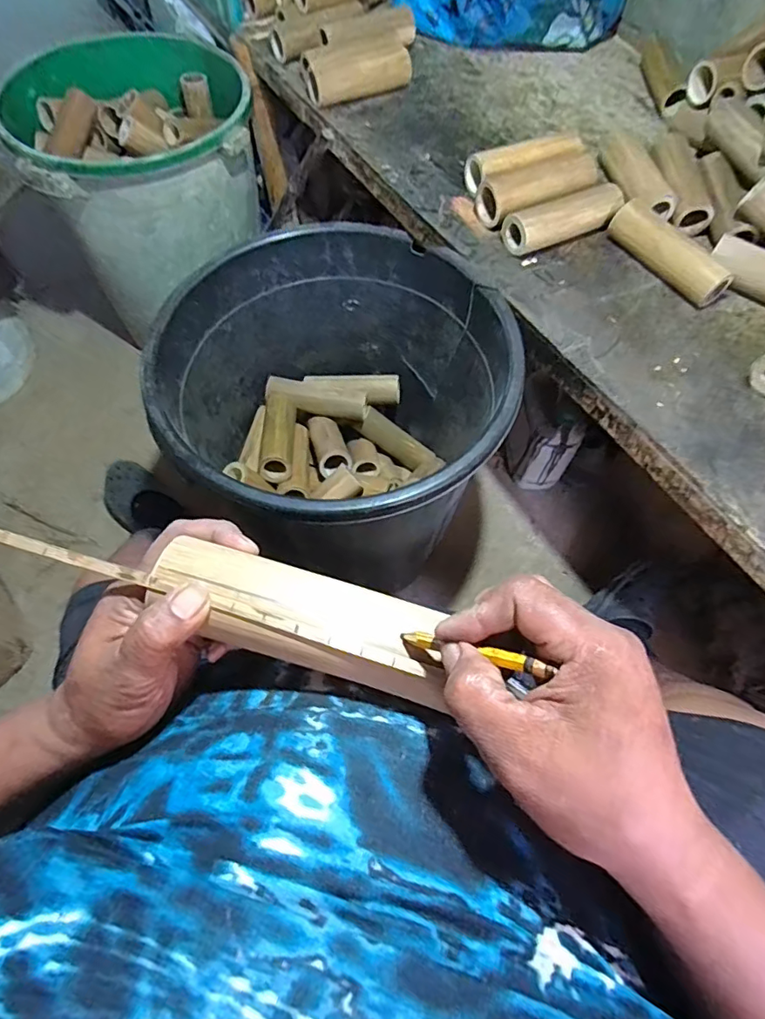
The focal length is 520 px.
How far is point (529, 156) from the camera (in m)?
0.78
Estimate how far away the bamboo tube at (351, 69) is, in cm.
92.2
